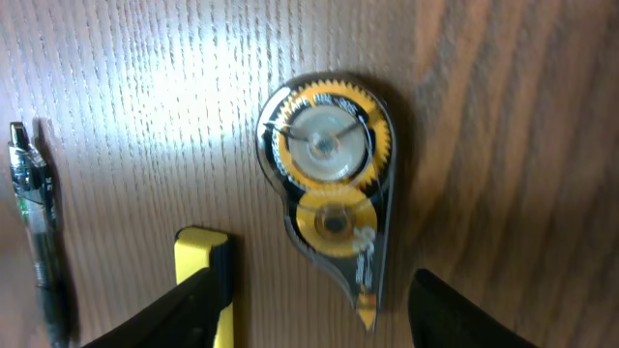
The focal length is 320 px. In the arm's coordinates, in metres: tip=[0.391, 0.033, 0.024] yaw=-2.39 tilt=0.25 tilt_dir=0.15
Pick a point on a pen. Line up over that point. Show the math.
Pen: at (31, 172)
Spot straight below the gripper: (321, 246)
Gap right in the picture ≈ -0.143 m
Gap up in the picture ≈ 0.016 m
Picture right, in the arm's axes = (cos(yaw), sin(yaw)) = (cos(-2.39), sin(-2.39)) = (-0.731, -0.683)
Picture up, in the arm's axes = (-sin(yaw), cos(yaw)) = (0.683, -0.731)
Move = gap right × picture right + gap up × picture up = -0.143 × (-0.731, -0.683) + 0.016 × (0.683, -0.731) = (0.115, 0.086) m
Target = tip + move = (0.391, 0.033) + (0.115, 0.086) = (0.506, 0.119) m
Length of the move = √(0.115² + 0.086²) = 0.144 m
Lined up before moving (within 0.02 m)? 0.144 ≥ 0.02, so no
